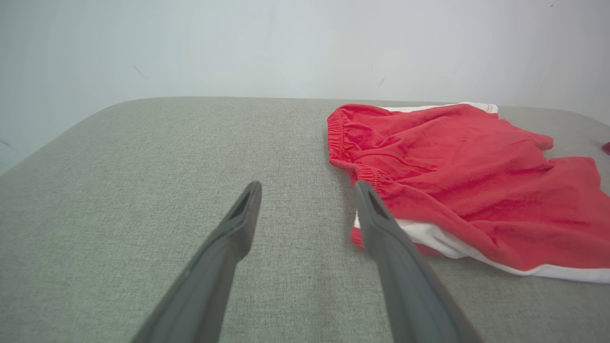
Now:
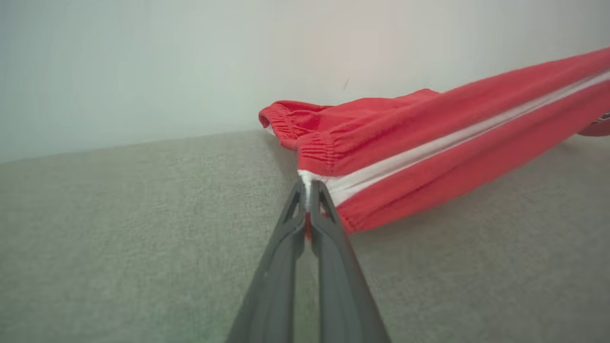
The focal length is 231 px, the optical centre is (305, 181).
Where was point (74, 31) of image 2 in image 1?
[220, 34]
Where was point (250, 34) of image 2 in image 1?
[317, 42]
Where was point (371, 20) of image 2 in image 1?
[397, 35]
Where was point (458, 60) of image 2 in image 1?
[468, 66]
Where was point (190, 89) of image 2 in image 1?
[276, 73]
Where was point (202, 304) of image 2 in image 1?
[289, 131]
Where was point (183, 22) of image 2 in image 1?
[279, 33]
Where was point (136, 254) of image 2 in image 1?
[264, 120]
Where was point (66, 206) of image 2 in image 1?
[230, 107]
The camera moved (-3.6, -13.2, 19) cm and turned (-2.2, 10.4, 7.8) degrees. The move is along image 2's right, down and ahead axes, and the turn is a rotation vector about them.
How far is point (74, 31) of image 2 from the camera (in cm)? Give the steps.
Same point in image 1: (220, 34)
Lens distortion: too large to triangulate
Estimated depth ≈ 26.8 cm
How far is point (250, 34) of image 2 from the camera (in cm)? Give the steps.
Same point in image 1: (317, 42)
Lens distortion: small
Corrected for the turn = (317, 42) rotated by (2.2, -10.4, -7.8) degrees = (254, 30)
Shift in x = 254 − 250 = 4 px, too small to triangulate
Estimated depth ≈ 32.9 cm
